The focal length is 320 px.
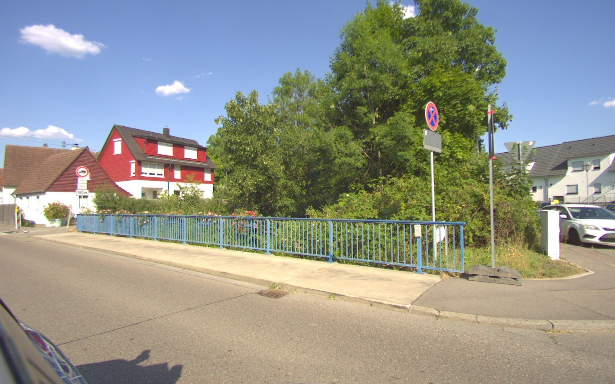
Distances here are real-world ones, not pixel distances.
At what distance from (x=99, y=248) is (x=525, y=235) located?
13.1m

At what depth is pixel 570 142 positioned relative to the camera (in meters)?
47.1

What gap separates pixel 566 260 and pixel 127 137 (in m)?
39.4

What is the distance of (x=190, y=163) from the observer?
40000mm

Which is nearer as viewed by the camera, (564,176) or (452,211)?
(452,211)

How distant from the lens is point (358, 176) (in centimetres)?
1484

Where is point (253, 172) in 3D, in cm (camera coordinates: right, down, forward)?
(-270, -101, 1745)

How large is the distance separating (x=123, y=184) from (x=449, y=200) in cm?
3603

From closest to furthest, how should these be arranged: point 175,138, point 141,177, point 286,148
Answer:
1. point 286,148
2. point 141,177
3. point 175,138

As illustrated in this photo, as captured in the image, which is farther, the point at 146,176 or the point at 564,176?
the point at 564,176

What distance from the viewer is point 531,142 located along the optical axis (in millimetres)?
9678

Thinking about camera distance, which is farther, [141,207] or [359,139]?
[141,207]

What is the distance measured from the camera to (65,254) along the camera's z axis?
10.1 meters

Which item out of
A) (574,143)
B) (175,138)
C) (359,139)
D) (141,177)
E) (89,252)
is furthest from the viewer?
(574,143)

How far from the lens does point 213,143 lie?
5974 cm

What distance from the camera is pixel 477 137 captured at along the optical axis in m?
13.0

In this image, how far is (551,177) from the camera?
45608mm

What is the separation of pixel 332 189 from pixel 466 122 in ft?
21.1

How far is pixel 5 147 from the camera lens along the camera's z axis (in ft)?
143

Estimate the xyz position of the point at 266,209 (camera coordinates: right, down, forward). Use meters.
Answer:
(-2.39, 1.18, 21.08)

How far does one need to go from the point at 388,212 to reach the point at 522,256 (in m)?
3.33

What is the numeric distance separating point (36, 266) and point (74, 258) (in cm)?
145

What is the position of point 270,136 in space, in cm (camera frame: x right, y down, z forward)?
(-223, -370, 2217)
